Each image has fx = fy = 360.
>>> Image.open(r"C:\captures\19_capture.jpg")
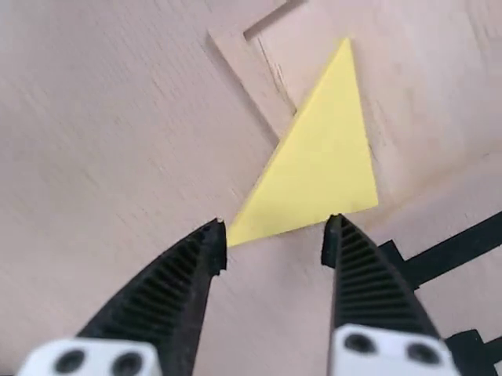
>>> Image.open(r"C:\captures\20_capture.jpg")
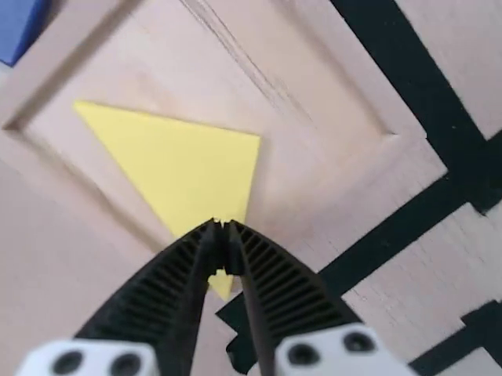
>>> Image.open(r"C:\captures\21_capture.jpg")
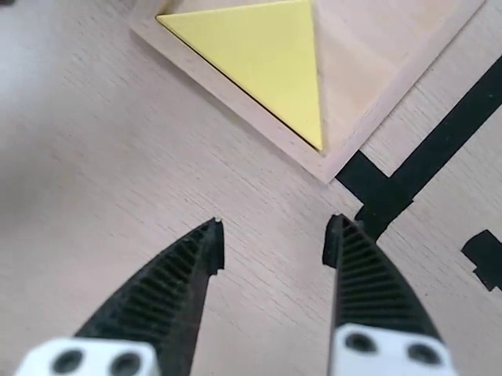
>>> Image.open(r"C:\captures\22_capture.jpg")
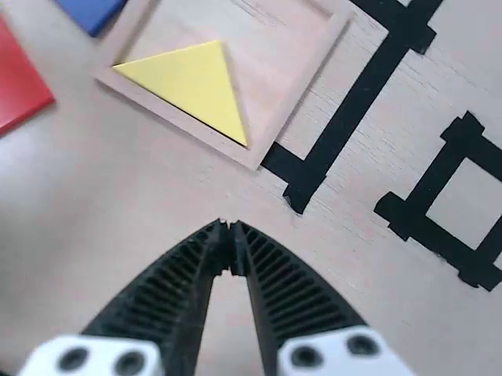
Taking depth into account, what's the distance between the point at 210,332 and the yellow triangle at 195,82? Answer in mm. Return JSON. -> {"result_mm": 174}
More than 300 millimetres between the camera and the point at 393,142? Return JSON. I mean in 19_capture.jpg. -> {"result": false}
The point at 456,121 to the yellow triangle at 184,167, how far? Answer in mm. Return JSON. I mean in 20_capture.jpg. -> {"result_mm": 113}
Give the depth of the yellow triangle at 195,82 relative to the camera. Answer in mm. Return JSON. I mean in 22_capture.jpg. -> {"result_mm": 227}
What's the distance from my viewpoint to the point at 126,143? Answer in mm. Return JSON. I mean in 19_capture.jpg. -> {"result_mm": 157}
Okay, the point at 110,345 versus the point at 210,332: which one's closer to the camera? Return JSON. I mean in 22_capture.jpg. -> {"result": "point at 110,345"}
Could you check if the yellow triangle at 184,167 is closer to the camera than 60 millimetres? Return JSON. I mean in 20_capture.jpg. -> {"result": false}
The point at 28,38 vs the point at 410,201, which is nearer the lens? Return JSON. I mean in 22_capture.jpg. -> {"result": "point at 28,38"}
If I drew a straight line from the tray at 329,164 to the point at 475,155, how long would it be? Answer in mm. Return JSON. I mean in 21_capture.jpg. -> {"result_mm": 79}
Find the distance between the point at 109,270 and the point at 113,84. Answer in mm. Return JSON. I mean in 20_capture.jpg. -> {"result_mm": 82}
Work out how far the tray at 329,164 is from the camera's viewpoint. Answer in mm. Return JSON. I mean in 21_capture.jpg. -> {"result_mm": 182}
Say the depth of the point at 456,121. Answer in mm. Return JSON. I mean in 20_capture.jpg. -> {"result_mm": 147}
